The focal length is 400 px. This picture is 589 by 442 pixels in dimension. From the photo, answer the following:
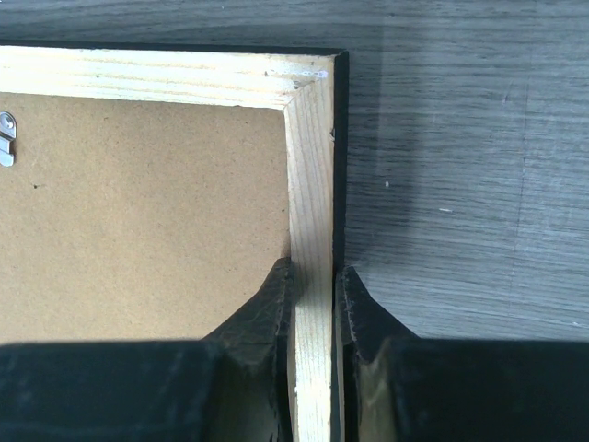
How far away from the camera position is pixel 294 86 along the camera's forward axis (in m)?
0.11

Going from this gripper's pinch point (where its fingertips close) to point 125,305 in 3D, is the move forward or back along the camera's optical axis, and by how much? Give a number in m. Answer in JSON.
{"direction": "forward", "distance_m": 0.042}

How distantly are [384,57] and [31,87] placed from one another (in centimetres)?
11.5

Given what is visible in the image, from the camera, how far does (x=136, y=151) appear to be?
0.500 ft

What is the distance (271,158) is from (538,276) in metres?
0.10

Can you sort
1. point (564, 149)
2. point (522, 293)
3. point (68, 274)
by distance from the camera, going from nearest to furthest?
point (564, 149), point (522, 293), point (68, 274)

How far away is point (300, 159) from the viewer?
12.0 cm

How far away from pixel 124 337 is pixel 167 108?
0.12 m

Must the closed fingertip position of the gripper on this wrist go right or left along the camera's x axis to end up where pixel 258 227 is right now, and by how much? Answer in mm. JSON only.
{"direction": "left", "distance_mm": 23}

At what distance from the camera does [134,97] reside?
127mm

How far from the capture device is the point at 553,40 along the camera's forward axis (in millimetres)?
100

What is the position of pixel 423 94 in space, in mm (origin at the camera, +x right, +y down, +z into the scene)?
(39, -38, 117)

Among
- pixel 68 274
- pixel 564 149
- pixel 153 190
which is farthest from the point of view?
pixel 68 274

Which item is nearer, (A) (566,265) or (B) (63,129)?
(A) (566,265)

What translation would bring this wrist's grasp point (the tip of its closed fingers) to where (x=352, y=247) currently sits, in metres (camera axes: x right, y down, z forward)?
(0.012, -0.010, -0.001)

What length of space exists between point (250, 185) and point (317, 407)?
3.53 inches

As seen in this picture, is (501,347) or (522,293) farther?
(522,293)

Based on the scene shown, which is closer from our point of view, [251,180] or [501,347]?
[501,347]

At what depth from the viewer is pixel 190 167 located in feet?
0.49

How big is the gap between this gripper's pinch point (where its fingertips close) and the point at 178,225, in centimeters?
5.9

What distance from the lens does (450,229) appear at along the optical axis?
0.436 feet

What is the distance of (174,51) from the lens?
115mm

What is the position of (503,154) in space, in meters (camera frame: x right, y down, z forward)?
(0.064, -0.020, 0.117)

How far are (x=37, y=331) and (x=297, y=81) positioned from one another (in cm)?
20.2

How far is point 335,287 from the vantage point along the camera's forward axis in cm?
13.4

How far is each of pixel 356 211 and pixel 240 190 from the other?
0.138ft

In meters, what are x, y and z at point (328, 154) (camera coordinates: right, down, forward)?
(0.010, -0.020, 0.117)
